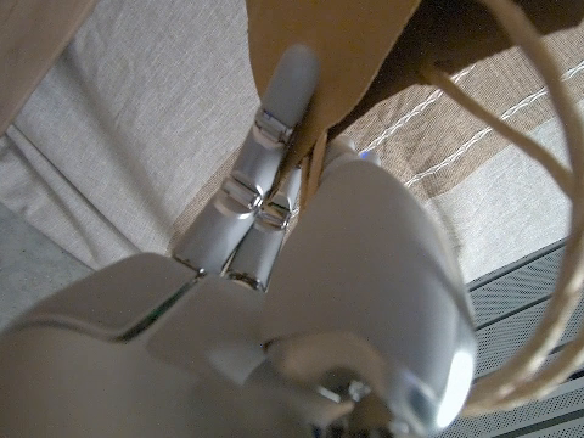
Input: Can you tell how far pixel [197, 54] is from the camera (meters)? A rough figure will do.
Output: 0.45 m
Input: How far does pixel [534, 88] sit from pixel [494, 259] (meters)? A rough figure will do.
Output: 0.35 m
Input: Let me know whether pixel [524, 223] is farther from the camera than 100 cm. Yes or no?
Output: No
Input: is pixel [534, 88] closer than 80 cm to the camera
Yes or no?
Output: Yes
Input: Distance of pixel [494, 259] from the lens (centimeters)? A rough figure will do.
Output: 58 cm
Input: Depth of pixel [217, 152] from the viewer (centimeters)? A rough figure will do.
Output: 53 cm
